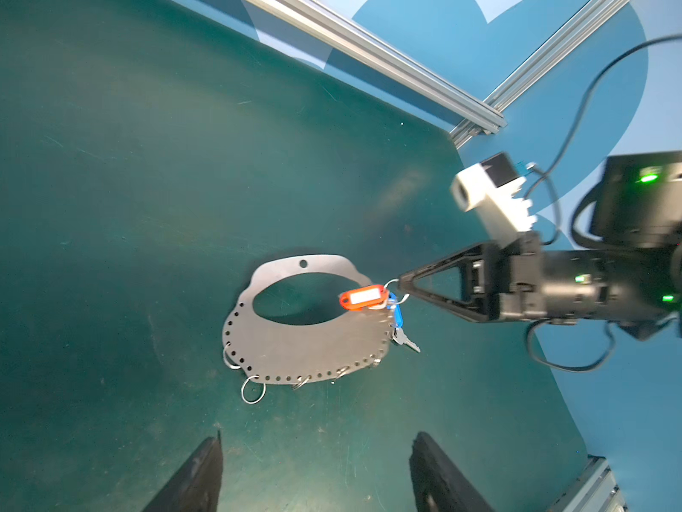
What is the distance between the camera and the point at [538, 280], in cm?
23.1 cm.
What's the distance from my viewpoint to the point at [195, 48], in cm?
Around 37.6 cm.
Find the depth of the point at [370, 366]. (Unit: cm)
The point at [370, 366] sits about 32.6 cm away.
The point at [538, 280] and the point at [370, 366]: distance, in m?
Roughly 0.182 m.
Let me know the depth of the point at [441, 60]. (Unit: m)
It's 0.597 m away.
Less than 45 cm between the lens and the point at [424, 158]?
no
